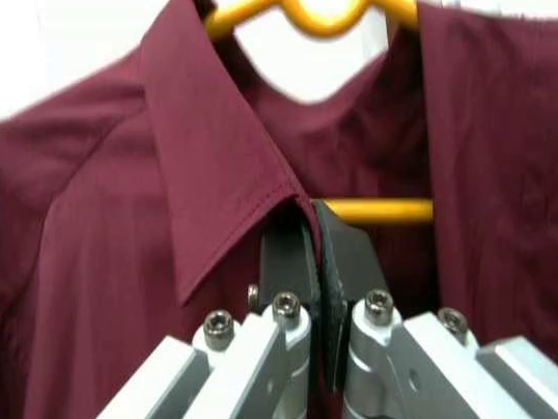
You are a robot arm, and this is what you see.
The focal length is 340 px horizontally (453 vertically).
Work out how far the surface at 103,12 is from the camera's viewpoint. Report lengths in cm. Estimated at 56.3 cm.
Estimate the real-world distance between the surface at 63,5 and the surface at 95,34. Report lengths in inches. It comes to 2.1 in.
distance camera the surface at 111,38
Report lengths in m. Roughly 0.569 m from the viewpoint.
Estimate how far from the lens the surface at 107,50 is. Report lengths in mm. Maybe 566 mm.
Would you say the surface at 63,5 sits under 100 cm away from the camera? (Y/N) Y
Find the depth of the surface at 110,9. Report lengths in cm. Its depth is about 56.8 cm.
